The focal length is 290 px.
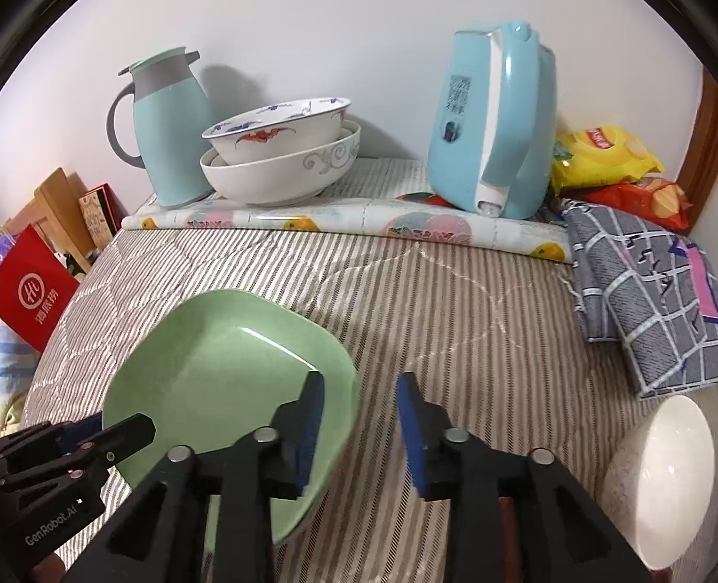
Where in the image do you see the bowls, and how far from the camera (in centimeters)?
[280, 160], 23.9 centimeters

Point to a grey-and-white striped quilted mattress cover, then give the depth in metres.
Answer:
[450, 315], 0.218 metres

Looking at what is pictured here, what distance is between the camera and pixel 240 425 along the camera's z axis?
0.15 meters

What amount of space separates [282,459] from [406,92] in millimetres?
420

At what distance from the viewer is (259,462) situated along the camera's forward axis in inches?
2.50

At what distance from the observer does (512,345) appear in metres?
0.20

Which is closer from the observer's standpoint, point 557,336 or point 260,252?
point 557,336

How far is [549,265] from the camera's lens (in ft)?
0.80

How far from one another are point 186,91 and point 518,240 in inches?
17.24

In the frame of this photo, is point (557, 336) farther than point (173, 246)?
No

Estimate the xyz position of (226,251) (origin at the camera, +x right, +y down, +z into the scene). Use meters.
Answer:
(-0.142, -0.044, 0.287)

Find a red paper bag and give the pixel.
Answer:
[31,292]

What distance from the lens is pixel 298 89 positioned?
0.34 m

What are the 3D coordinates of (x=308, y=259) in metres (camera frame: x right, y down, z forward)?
(-0.047, -0.031, 0.269)

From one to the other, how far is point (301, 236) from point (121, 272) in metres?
0.26

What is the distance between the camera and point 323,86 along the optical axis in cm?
33.6

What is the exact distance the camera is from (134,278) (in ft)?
0.92

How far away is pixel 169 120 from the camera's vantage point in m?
0.27

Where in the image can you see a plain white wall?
[355,43]

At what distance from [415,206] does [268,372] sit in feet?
0.65
